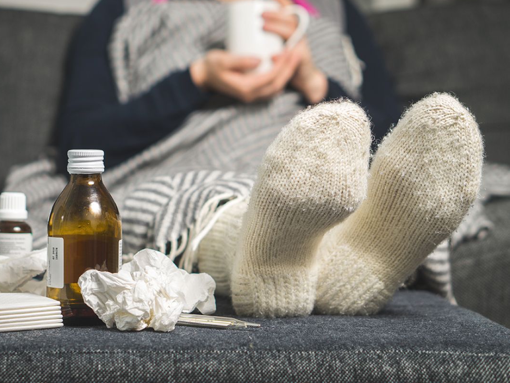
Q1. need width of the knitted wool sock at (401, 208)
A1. 0.091 metres

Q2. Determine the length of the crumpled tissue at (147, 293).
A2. 0.121 metres

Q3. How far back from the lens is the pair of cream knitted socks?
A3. 0.890 metres

